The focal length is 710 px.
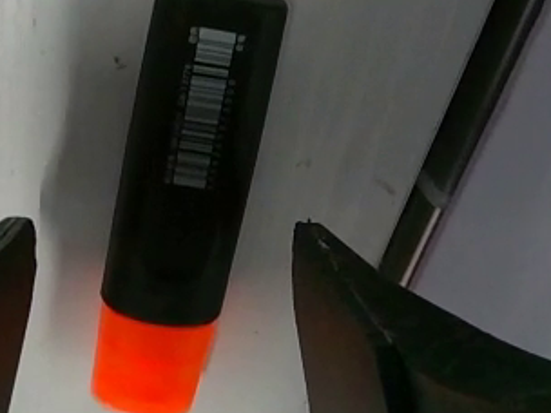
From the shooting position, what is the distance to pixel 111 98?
143 mm

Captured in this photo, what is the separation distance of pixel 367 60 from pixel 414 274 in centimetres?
5.6

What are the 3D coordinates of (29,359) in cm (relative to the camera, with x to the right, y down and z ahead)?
(-6.4, 4.0, 18.2)

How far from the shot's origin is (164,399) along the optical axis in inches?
6.75

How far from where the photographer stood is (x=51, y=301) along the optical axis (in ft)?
0.56

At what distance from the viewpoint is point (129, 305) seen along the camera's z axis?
15.4 centimetres

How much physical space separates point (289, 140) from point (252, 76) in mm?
25

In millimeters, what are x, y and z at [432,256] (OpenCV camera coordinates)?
(36, 11, 171)

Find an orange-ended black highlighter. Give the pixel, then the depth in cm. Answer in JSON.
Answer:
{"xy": [196, 142], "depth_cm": 13.5}

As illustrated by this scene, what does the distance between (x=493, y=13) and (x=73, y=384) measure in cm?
13.7

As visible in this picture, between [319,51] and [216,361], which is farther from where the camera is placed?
[216,361]

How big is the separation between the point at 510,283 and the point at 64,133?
0.359ft

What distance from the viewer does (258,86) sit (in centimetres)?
13.1

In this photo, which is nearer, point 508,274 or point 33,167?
point 33,167

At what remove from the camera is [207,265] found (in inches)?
5.93

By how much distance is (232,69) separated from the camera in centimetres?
12.8

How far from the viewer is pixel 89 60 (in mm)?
138
